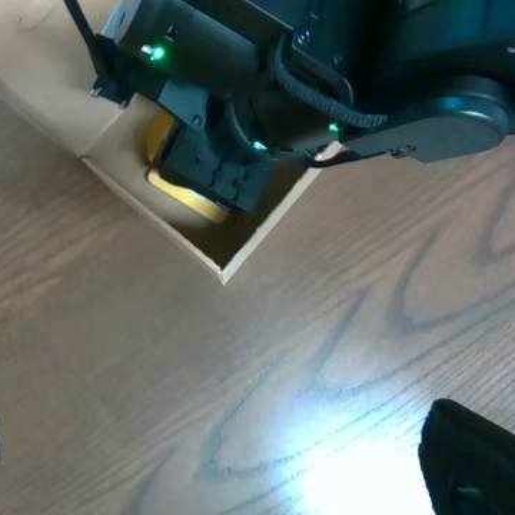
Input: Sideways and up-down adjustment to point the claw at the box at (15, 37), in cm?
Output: left: 15.3 cm, then up: 6.8 cm
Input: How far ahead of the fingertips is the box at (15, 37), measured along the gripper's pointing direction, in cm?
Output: approximately 34.2 cm
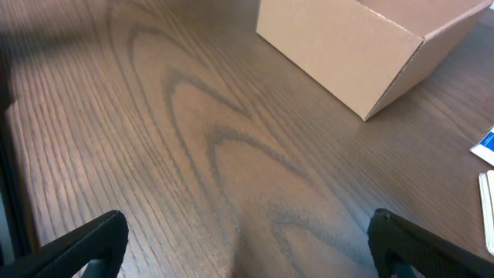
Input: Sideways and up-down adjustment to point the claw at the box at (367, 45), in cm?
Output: right: 11.0 cm, then up: 5.4 cm
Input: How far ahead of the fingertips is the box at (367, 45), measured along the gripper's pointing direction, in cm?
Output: approximately 16.9 cm
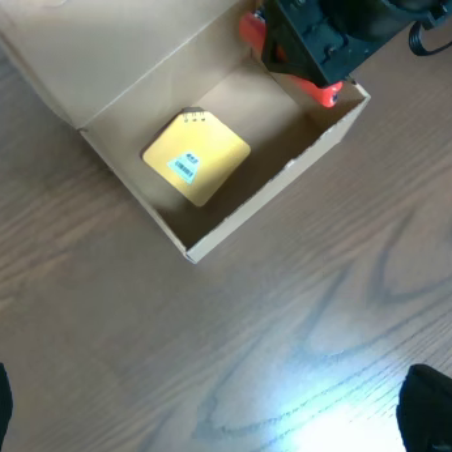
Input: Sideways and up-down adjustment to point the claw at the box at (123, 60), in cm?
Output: left: 6.4 cm, then up: 4.8 cm
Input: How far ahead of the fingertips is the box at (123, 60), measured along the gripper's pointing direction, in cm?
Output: approximately 30.8 cm
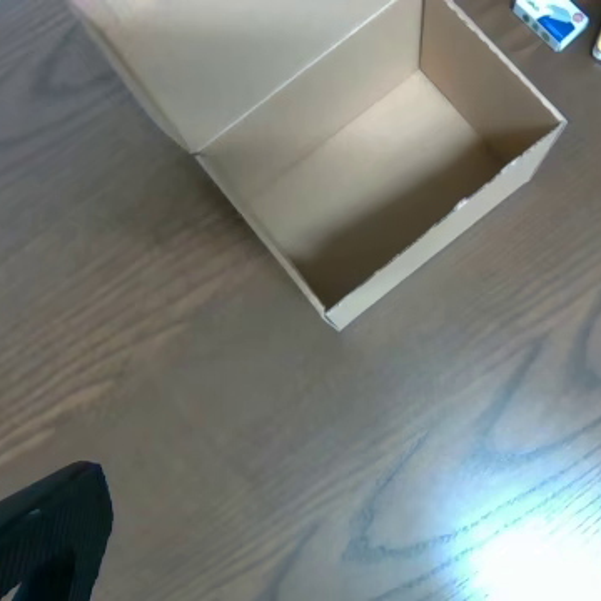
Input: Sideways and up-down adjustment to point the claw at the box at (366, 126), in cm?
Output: right: 1.1 cm, then up: 0.5 cm
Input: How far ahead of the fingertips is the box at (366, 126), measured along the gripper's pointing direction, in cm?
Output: approximately 39.1 cm
